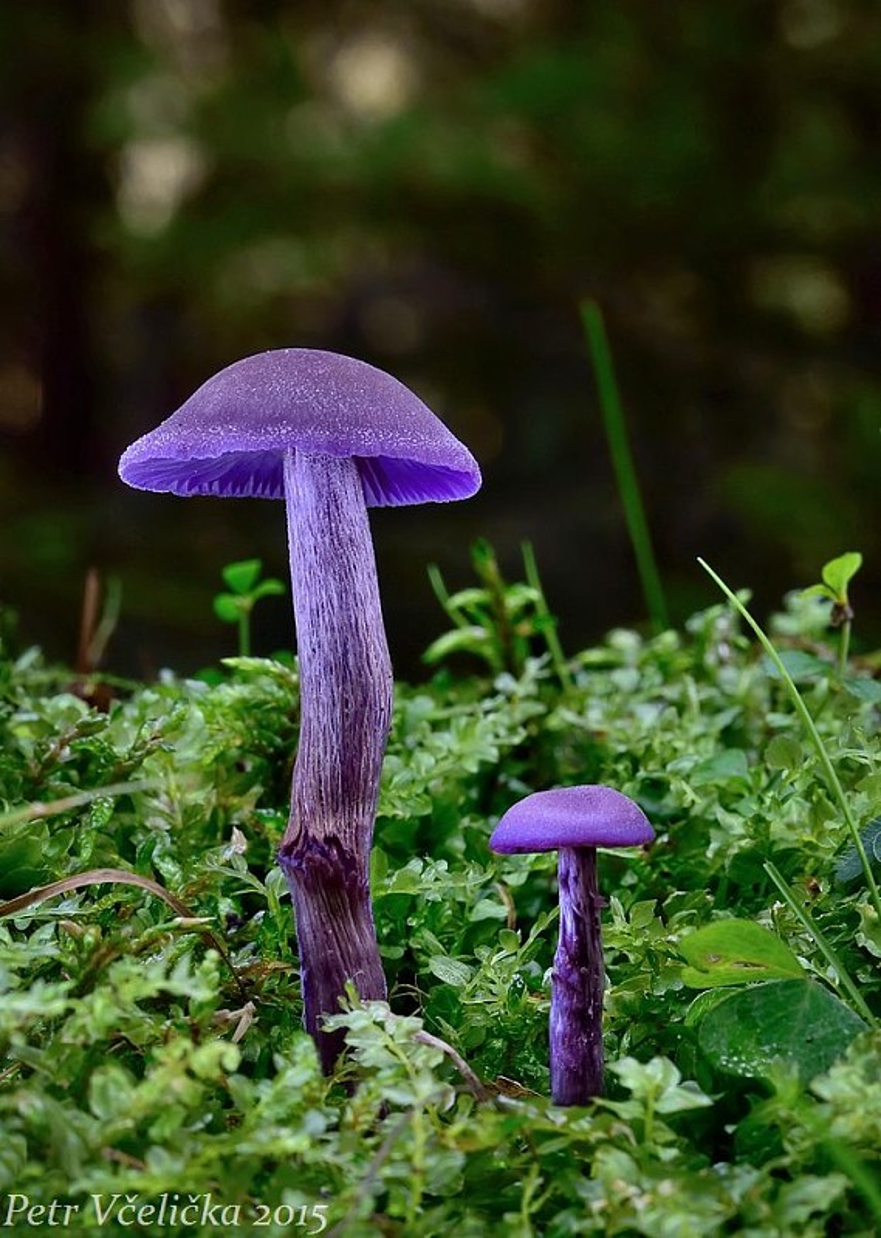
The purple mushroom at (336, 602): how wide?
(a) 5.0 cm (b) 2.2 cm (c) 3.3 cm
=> (c) 3.3 cm
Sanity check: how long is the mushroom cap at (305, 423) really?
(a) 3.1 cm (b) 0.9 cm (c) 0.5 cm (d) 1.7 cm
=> (a) 3.1 cm
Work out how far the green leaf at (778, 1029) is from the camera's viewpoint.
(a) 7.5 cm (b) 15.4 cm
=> (b) 15.4 cm
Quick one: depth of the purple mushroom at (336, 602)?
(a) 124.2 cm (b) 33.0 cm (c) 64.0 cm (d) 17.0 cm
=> (d) 17.0 cm
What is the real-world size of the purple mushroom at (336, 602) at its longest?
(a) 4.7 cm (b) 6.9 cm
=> (b) 6.9 cm
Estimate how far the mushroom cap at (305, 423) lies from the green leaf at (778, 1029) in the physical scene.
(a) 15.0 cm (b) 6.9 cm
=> (b) 6.9 cm
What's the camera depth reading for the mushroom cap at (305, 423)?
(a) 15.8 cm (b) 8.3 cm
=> (a) 15.8 cm
